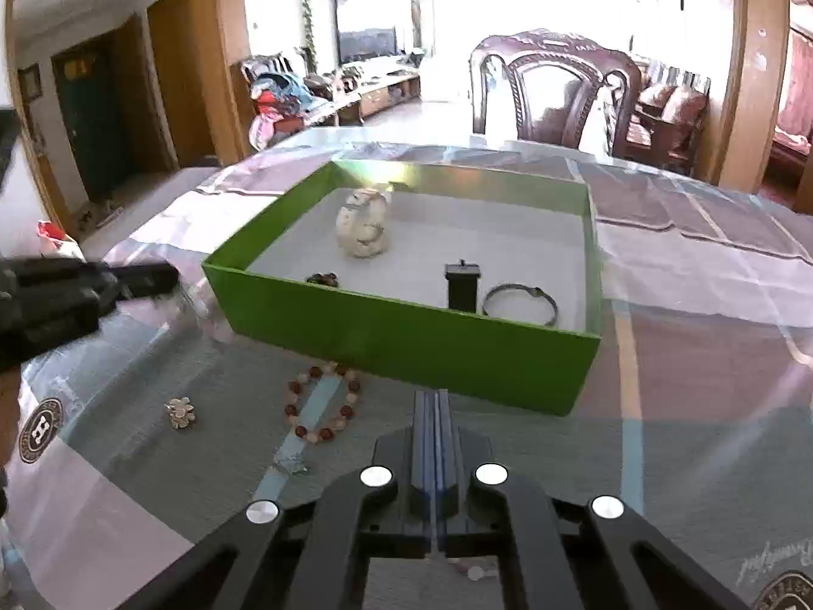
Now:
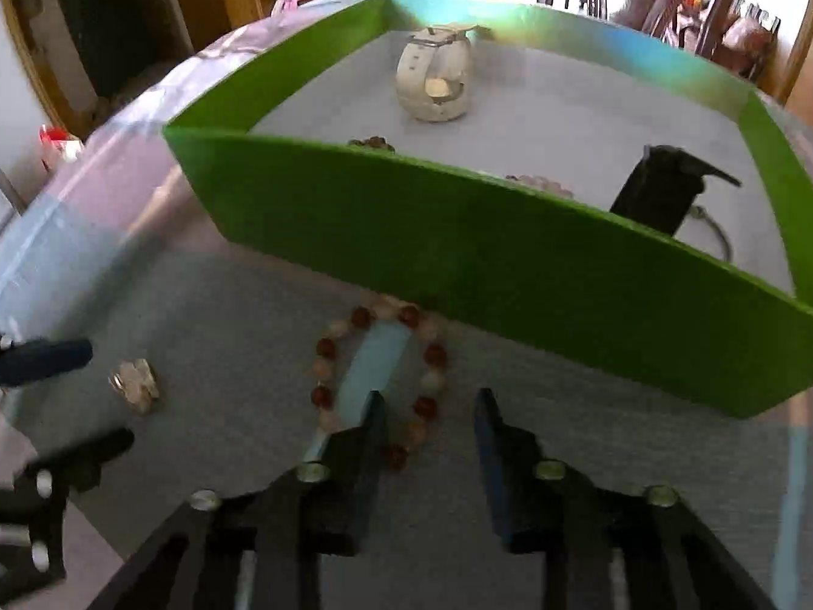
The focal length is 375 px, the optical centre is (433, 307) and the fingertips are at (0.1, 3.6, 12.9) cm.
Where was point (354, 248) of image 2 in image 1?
[308, 332]
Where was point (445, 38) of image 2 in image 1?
[365, 200]
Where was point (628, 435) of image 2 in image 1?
[482, 428]
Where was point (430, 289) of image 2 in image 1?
[349, 352]
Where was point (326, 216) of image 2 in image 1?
[292, 315]
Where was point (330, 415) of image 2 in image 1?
[296, 419]
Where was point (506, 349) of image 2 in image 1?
[395, 383]
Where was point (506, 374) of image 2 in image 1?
[394, 395]
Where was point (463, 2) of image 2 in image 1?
[384, 165]
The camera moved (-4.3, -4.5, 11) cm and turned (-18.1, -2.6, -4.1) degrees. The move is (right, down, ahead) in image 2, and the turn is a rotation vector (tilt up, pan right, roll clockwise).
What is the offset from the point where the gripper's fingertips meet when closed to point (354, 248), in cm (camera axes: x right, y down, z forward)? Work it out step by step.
Match in image 1: (308, 332)
Lens distortion: small
Without the rotation = (308, 332) rotated by (18.1, 2.6, 4.1) degrees = (326, 203)
Parallax in y = 203 - 248 = -45 px
Pixels from centre = 203 - 307 = -104 px
Depth = (focal length * move down - pixels from centre * move ahead) / parallax = (375 * (-4.5) - (-104) * 11) / (-45) = (-1687.5 - (-1144)) / (-45) = -543.5 / (-45) = 12.1 cm
Right of the camera = (x - centre x) * depth / focal length = (354 - 433) * 12.1 / 375 = -2.5 cm
Down from the camera = (y - centre y) * depth / focal length = (248 - 307) * 12.1 / 375 = -1.9 cm
From the fingertips = (right, down, depth) - fingertips = (-2.5, -1.9, 12.1) - (0.1, 3.6, 12.9) = (-2.6, -5.5, -0.8) cm
If I closed now, would that point be between the fingertips? no
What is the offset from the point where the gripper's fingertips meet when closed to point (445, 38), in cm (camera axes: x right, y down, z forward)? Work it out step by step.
Match in image 1: (365, 200)
Lens distortion: too large to triangulate
Depth by eye ≈ 17.2 cm
Right of the camera ≈ 0.7 cm
Down from the camera ≈ -15.2 cm
From the fingertips = (right, down, depth) - fingertips = (0.7, -15.2, 17.2) - (0.1, 3.6, 12.9) = (0.6, -18.8, 4.3) cm
If I closed now, would that point be between the fingertips? no
